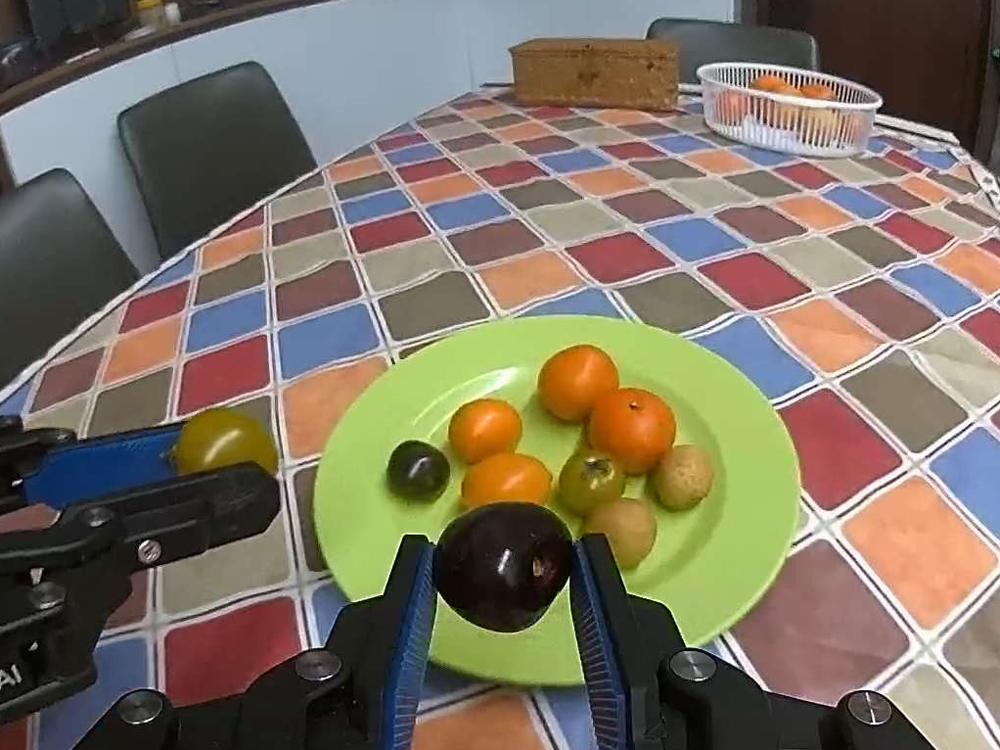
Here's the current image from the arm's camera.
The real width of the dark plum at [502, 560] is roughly 0.026 m.
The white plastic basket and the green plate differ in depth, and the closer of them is the green plate.
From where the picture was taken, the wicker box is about 0.831 m away.
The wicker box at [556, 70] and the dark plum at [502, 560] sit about 0.891 m from each other.
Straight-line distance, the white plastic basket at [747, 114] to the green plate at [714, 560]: 0.655 m.
